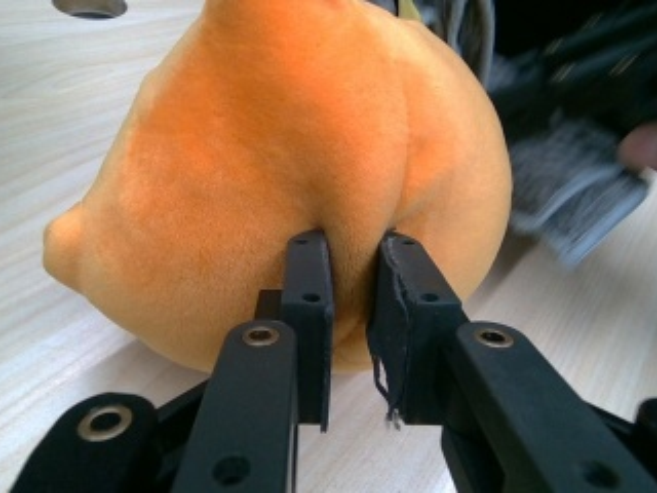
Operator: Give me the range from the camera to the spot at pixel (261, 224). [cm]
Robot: 10.1 centimetres
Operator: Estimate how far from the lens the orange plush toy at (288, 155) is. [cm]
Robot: 9.8 centimetres
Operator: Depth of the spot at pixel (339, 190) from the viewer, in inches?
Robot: 3.8 inches
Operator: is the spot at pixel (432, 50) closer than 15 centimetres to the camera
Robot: yes
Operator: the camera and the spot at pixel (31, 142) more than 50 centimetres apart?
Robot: no
